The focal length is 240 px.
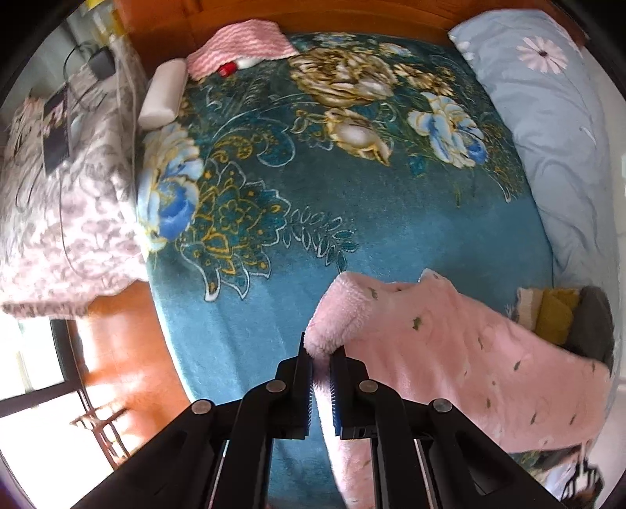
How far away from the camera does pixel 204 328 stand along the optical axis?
0.270m

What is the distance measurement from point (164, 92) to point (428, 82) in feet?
1.721

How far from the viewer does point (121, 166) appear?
230 millimetres

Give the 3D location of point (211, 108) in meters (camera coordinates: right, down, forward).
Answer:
(-0.169, -0.270, 0.295)

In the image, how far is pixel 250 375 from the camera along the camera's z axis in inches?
10.60

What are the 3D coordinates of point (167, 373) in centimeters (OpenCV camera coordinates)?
(-51.4, 34.3, 67.1)

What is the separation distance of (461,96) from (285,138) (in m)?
0.451

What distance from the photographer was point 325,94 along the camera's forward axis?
327mm

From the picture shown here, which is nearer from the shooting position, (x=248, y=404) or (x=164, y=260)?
(x=248, y=404)

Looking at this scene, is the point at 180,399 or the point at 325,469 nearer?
the point at 325,469

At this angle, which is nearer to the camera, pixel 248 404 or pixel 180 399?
pixel 248 404

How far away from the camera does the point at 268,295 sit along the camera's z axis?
0.928 feet

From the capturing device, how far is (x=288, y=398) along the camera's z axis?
0.073m

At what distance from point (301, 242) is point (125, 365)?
875mm

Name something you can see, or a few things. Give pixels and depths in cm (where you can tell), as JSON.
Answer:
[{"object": "pink fleece garment", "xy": [450, 352]}, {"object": "teal floral blanket", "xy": [313, 176], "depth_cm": 30.9}]

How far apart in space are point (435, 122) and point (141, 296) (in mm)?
974

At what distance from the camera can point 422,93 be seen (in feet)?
1.167

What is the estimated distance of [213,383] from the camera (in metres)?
0.263
